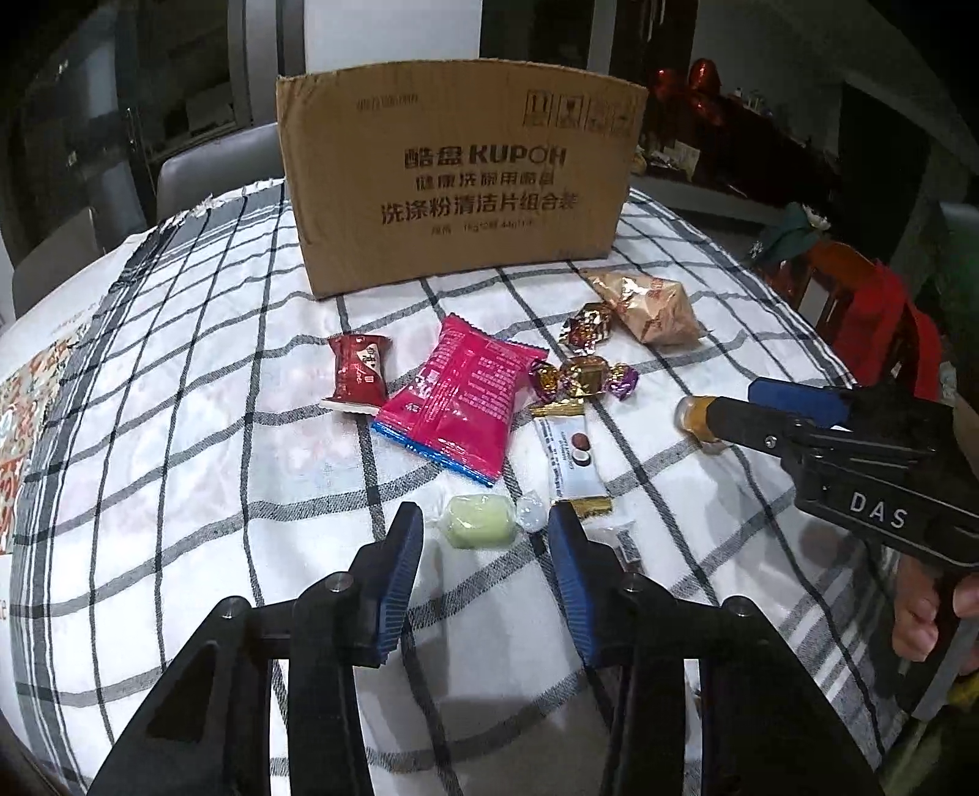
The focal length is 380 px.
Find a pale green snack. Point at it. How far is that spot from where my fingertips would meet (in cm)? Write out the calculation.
Where the fingertips would meet: pixel (484, 514), depth ≈ 13.1 cm
Pale green snack: pixel (474, 520), depth ≈ 13.4 cm
Ahead = object depth - fingertip depth = 13.4 - 13.1 = 0.3 cm
Right of the fingertips ≈ -0.4 cm
Down from the fingertips ≈ 0.3 cm
Total distance = √(ahead² + right² + down²) = √(0.3² + (-0.4)² + 0.3²) = 0.6 cm
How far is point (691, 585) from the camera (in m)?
0.126
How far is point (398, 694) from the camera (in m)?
0.100
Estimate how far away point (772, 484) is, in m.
0.156
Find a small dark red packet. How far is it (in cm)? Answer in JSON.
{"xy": [361, 388], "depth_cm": 16.1}
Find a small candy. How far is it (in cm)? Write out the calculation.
Location: (545, 377)
Edges: (544, 361), (544, 401)
Span in pixels = 401 - 361 = 40 px
Real span ≈ 1.9 cm
Distance = focal length · real span / span in pixels = 380 · 1.9 / 40 = 18.1 cm
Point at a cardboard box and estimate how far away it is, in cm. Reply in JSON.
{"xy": [420, 167], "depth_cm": 17.7}
